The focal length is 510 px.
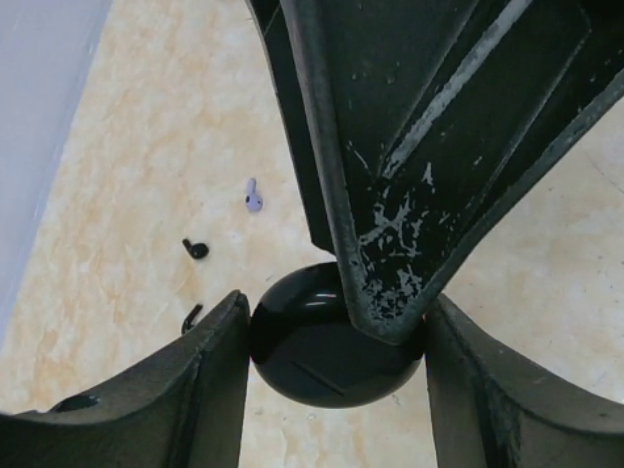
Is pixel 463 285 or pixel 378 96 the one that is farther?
pixel 463 285

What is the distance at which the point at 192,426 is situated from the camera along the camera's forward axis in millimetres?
90

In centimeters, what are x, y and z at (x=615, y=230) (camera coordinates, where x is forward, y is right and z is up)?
(30.4, 18.6, 0.2)

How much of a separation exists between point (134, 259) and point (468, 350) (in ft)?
1.521

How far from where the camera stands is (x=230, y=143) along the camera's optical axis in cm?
48.7

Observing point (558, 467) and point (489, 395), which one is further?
point (489, 395)

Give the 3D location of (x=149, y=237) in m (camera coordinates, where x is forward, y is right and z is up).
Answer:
(0.511, -0.159, -0.003)

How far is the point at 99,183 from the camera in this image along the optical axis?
57.2 cm

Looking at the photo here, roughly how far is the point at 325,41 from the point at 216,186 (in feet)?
1.343

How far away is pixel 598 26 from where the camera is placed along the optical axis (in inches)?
3.44

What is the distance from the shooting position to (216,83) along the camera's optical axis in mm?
517

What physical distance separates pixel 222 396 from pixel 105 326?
0.445 m

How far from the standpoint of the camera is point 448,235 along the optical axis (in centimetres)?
9.9

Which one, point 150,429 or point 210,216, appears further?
point 210,216

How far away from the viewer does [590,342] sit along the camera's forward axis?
29.7cm

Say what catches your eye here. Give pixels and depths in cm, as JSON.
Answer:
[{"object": "black case", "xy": [338, 376], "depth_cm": 13.2}, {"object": "purple earbud", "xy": [250, 197], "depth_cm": 44.4}]

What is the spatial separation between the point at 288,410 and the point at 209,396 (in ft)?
1.004

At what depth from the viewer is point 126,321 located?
499 mm
